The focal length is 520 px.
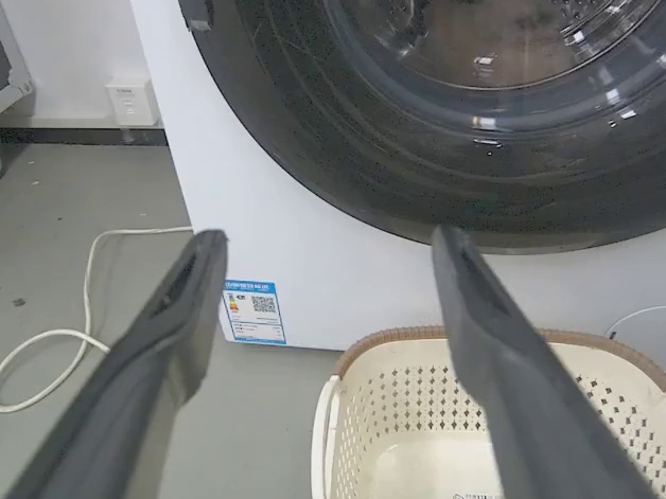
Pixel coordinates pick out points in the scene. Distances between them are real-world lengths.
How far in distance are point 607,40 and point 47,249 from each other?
35.80 inches

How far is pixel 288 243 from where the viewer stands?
21.59 inches

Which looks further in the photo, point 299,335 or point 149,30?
point 299,335

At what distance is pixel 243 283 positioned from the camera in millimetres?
600

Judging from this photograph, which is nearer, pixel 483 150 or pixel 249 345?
pixel 483 150

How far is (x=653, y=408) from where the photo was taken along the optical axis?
45.7 centimetres

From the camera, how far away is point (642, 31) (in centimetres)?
39.5

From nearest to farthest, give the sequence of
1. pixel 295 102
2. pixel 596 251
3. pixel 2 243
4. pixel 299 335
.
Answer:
pixel 295 102
pixel 596 251
pixel 299 335
pixel 2 243

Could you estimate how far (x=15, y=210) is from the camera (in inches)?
40.52

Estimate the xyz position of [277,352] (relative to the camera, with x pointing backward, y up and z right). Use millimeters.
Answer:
(-696, -136, -73)

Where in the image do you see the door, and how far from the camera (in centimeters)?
(253, 75), 39.9 centimeters

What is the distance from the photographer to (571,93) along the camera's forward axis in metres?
0.43

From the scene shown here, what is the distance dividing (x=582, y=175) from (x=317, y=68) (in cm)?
22.5

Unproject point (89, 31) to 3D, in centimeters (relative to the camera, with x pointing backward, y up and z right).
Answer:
(-103.0, 44.7, -49.9)

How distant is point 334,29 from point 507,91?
16.0 cm

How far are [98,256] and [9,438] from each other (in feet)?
1.09

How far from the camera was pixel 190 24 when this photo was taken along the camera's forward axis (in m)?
0.38

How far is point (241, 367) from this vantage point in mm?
686
